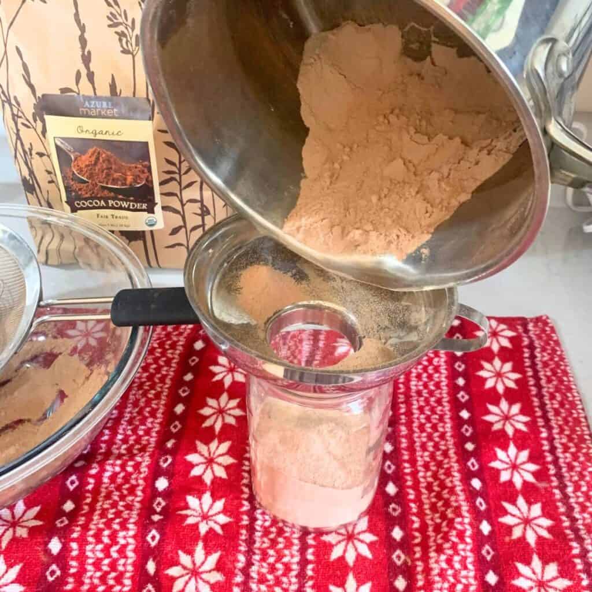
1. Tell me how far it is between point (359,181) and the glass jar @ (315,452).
About 16.0 cm
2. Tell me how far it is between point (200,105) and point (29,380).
About 23.7 cm
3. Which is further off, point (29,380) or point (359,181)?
Point (29,380)
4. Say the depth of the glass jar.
About 55.6 cm
